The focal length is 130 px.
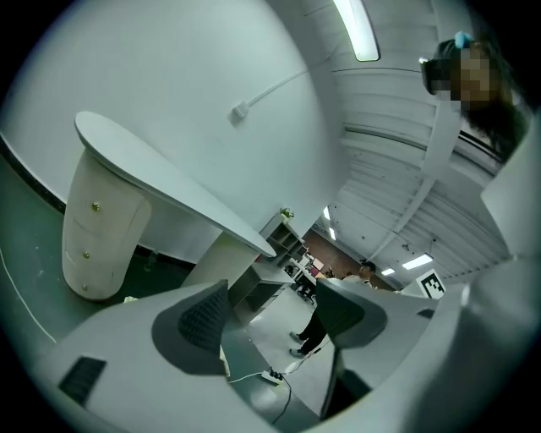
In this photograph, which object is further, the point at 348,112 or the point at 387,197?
the point at 387,197

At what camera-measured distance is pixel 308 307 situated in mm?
3572

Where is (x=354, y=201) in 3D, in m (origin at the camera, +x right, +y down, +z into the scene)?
(2.193, -0.397, 2.994)

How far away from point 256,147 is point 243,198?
477mm

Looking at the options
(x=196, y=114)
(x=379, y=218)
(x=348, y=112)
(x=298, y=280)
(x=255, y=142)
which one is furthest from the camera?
(x=298, y=280)

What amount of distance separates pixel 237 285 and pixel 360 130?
2716 mm

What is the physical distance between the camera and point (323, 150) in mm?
1545

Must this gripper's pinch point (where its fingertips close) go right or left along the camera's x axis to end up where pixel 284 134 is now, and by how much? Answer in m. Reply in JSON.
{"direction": "right", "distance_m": 0.121}

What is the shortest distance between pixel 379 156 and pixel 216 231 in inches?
98.66

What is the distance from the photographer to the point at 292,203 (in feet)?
5.545

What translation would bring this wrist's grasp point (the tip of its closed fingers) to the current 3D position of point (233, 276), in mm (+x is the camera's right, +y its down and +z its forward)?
(-253, 342, 665)

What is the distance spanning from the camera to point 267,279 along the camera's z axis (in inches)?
53.05

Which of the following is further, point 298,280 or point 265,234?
point 298,280

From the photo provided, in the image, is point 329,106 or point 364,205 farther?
point 364,205

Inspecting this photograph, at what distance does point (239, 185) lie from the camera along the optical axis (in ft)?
3.622

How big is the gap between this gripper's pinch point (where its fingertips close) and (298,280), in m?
4.591

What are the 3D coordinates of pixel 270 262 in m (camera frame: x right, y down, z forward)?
(-0.016, 0.725, 1.948)

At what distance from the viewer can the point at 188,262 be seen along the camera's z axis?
1105mm

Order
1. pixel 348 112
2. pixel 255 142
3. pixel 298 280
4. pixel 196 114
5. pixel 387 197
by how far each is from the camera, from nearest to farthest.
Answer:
pixel 196 114 < pixel 255 142 < pixel 348 112 < pixel 387 197 < pixel 298 280

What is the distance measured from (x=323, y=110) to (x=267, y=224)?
1566 mm

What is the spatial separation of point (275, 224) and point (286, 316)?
2.402 m

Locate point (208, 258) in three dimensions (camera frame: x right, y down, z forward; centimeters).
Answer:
(-40.3, 26.8, 75.1)

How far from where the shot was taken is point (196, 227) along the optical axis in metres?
0.996

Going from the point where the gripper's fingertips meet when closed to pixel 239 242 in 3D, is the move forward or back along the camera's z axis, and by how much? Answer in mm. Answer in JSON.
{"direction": "forward", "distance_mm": 617}

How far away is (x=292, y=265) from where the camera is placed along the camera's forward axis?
4404 millimetres

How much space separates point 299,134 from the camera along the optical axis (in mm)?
1202

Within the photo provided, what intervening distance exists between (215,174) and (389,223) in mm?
3626
